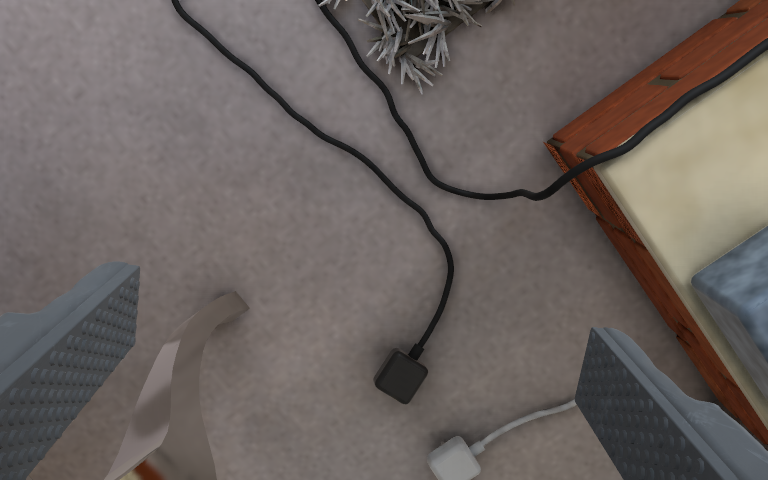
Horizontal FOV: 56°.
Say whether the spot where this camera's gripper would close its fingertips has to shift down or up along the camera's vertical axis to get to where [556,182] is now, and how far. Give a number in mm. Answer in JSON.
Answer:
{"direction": "up", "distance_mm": 65}

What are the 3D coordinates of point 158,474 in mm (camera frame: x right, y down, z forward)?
(-116, 120, 366)

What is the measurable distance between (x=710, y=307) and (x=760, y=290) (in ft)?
0.172

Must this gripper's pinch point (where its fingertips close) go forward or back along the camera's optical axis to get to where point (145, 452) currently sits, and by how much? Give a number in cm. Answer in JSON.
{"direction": "forward", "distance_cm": 18.6}

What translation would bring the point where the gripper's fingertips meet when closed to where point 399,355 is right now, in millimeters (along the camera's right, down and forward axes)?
(20, 81, 466)

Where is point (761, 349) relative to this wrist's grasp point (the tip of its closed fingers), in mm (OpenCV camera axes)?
(222, 35, 204)

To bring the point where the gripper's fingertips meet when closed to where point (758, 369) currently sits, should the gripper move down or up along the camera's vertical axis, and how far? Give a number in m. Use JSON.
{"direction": "down", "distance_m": 0.054}

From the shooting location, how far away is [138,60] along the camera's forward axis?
25.13 inches

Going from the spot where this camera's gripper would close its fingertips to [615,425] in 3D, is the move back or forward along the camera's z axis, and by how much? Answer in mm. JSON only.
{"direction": "back", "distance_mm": 25}

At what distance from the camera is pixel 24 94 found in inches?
25.30

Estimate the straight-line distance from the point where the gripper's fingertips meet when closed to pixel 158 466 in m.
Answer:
0.217

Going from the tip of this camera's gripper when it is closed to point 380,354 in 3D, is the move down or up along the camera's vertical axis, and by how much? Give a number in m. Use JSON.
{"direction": "down", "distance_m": 0.087}

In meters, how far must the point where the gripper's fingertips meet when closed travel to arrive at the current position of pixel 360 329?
0.504

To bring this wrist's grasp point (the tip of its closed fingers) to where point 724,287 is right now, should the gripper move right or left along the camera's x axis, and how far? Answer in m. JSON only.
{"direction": "right", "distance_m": 0.211}

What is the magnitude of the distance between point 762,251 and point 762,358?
66mm

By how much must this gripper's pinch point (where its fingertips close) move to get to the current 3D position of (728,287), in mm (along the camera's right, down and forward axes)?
(212, 1, 222)

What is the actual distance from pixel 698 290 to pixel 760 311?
5.6 centimetres

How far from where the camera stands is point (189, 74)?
64.2cm

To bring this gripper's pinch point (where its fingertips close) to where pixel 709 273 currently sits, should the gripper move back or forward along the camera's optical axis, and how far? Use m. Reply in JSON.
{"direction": "forward", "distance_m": 0.247}

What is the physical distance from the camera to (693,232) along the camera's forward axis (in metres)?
0.462
